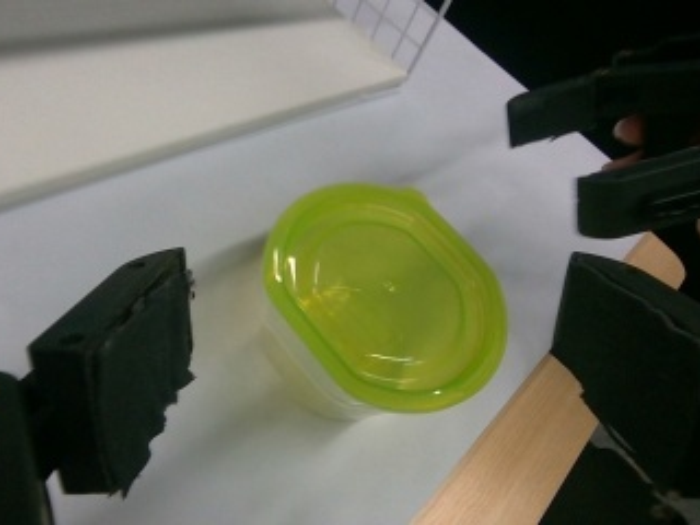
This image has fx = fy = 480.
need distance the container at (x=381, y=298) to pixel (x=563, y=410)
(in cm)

17.7

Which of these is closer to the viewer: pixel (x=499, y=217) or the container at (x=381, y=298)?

container at (x=381, y=298)

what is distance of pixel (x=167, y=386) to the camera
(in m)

0.087

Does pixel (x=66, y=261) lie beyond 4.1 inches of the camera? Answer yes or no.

Yes

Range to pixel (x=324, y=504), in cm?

19.4

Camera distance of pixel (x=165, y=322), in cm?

8.5

